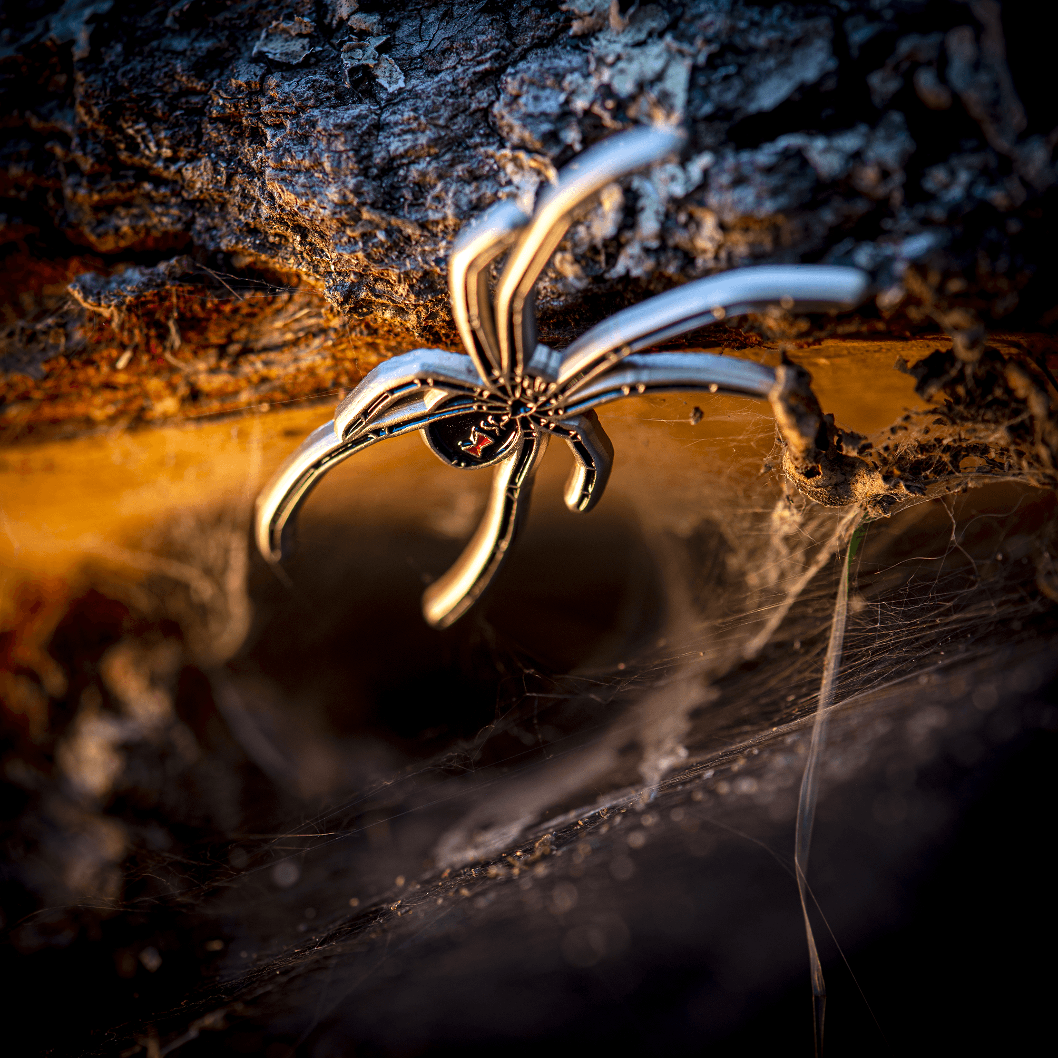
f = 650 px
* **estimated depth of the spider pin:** 5 cm.
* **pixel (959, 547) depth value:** 7 cm.
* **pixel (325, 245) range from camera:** 5 cm.
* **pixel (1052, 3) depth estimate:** 4 cm.
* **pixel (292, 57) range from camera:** 5 cm.
